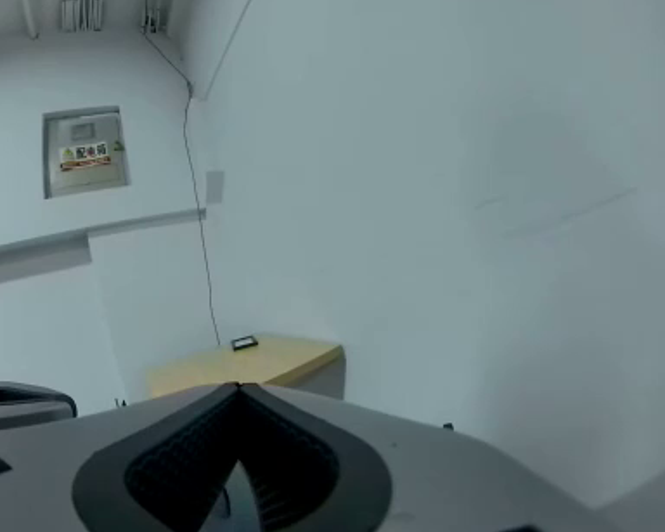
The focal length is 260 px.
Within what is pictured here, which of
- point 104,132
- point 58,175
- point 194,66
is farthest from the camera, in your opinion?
point 194,66

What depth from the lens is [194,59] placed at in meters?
1.177

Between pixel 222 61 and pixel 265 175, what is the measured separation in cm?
72.0

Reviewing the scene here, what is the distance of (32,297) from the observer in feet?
2.348

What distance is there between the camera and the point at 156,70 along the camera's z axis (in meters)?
1.182

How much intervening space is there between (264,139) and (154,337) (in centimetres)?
108.6

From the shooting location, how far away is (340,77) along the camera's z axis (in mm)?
654

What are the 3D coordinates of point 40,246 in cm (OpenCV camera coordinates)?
(-141.9, -8.0, 76.4)

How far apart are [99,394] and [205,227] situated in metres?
1.086

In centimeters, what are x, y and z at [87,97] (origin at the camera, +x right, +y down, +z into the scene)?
(-133.0, -99.7, 87.8)

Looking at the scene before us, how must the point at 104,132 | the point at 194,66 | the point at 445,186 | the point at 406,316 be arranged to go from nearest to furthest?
the point at 445,186 → the point at 406,316 → the point at 104,132 → the point at 194,66

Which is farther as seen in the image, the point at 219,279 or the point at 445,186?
the point at 219,279

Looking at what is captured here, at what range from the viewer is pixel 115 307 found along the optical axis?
958mm

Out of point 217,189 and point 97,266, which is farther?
point 217,189

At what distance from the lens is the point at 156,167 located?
1.140m

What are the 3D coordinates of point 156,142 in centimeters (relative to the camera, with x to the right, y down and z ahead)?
(-96.0, -71.7, 115.2)

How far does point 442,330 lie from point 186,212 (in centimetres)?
129.3

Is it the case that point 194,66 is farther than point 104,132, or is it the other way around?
point 194,66

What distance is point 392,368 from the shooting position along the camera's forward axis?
0.765 meters

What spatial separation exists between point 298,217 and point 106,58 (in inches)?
67.39

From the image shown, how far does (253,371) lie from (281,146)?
80.0 cm

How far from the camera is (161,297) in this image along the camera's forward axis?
112.7cm

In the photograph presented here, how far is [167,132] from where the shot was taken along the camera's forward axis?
1.200m
